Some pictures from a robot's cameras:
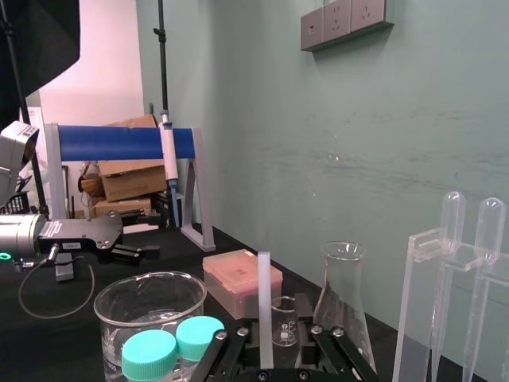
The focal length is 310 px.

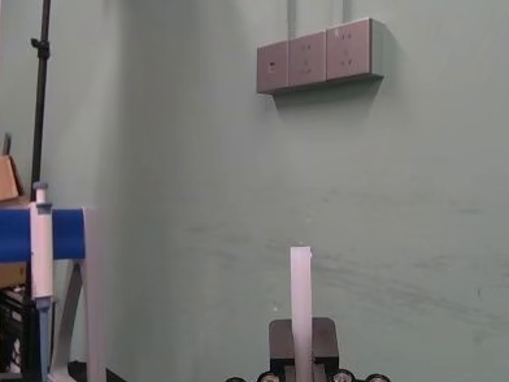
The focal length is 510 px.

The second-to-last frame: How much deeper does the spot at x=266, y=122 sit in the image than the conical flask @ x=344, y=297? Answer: Along the optical axis, the spot at x=266, y=122 lies beyond the conical flask @ x=344, y=297 by 81.0 cm.
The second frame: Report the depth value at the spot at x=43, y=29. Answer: In camera coordinates, the spot at x=43, y=29 has a depth of 118.6 cm.
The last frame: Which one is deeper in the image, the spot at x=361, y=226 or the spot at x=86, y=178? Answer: Of the spot at x=86, y=178 and the spot at x=361, y=226, the more distant from the viewpoint is the spot at x=86, y=178.
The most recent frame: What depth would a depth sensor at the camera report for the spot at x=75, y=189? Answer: The picture puts the spot at x=75, y=189 at a depth of 171.3 cm.
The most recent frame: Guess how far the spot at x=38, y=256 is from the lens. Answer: Looking through the camera, the spot at x=38, y=256 is about 66.2 cm away.
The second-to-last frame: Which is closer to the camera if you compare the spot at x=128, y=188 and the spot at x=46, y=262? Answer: Of the spot at x=46, y=262 and the spot at x=128, y=188, the one nearer the lens is the spot at x=46, y=262.
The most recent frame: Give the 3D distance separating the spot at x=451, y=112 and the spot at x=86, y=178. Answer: A string stretched from the spot at x=451, y=112 to the spot at x=86, y=178 would measure 125.0 cm.
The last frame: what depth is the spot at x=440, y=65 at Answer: Along the camera's viewing axis, the spot at x=440, y=65 is 71.6 cm out.
